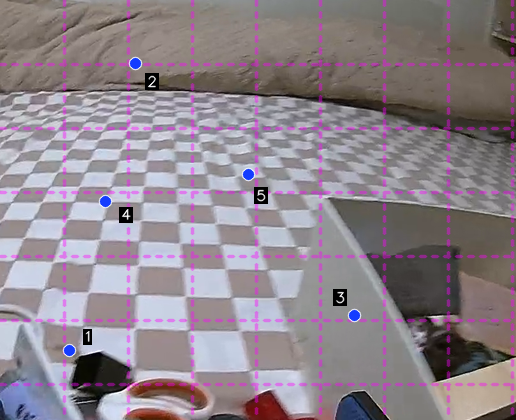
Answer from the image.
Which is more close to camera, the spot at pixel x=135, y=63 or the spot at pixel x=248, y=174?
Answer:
the spot at pixel x=248, y=174
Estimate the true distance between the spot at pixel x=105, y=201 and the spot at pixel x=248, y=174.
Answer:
20 cm
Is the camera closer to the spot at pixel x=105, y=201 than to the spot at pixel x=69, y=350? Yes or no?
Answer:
no
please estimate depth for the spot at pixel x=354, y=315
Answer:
19 cm
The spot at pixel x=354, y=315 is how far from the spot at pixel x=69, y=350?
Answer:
19 cm
